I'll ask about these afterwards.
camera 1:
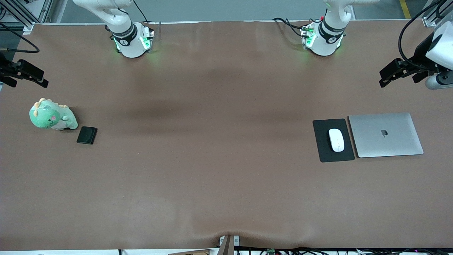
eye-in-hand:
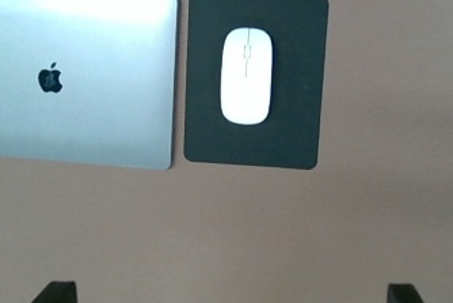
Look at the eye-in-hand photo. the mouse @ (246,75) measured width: 5.9 centimetres
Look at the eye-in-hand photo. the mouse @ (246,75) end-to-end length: 11.4 centimetres
